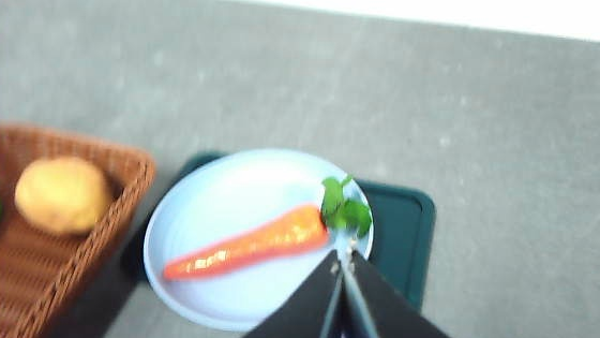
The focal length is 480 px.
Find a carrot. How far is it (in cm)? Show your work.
Pixel: (297, 232)
Endpoints: (168, 279), (322, 222)
Size in pixels = √((322 - 168)² + (279 - 222)²) = 164 px
Real size ≈ 13.6 cm
Distance from the camera = focal length · real size / size in pixels = 480 · 13.6 / 164 = 39.8 cm
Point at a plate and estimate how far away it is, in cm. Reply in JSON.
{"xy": [240, 191], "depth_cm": 48.1}
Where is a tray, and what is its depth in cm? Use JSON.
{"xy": [40, 267], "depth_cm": 42.4}
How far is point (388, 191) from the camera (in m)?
0.492
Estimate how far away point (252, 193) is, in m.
0.481
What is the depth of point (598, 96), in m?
0.620
